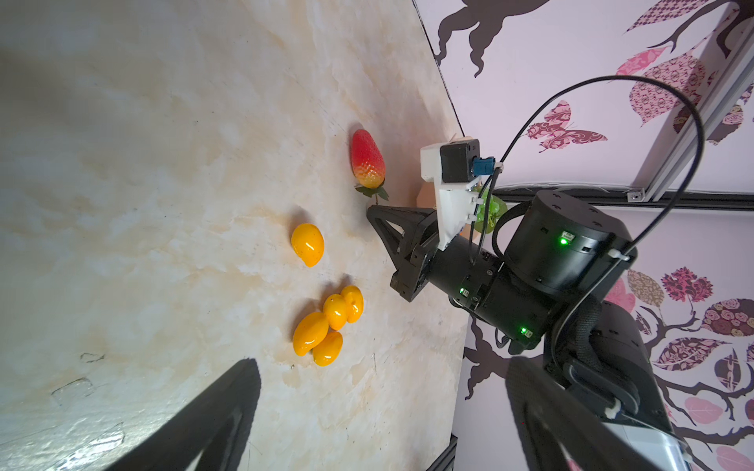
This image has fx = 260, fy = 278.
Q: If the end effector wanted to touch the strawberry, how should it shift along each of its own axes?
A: Left 1.2 cm / up 1.4 cm / forward 22.7 cm.
